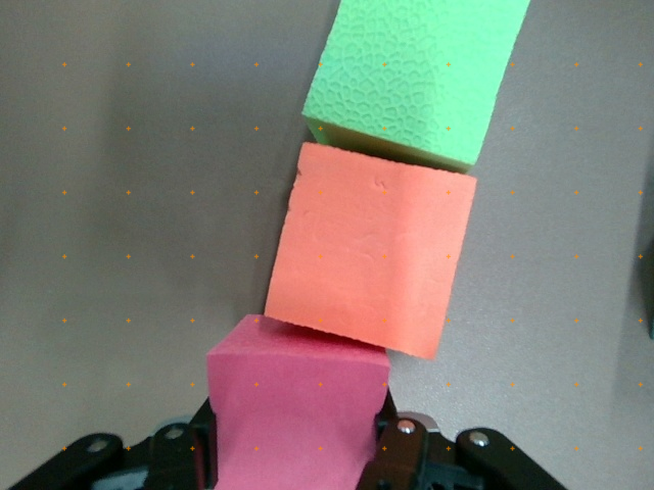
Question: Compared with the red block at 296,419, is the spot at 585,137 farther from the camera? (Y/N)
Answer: Y

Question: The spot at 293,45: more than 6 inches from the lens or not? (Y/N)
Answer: Y

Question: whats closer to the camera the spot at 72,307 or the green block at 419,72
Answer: the green block at 419,72

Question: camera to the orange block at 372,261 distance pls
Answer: 5.1 inches

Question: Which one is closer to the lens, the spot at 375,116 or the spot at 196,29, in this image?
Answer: the spot at 375,116

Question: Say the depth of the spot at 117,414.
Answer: 7.7 inches

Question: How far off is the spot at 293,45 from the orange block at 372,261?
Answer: 4.9 inches

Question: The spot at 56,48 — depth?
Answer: 8.0 inches

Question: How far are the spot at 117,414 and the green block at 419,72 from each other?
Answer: 8.2 inches

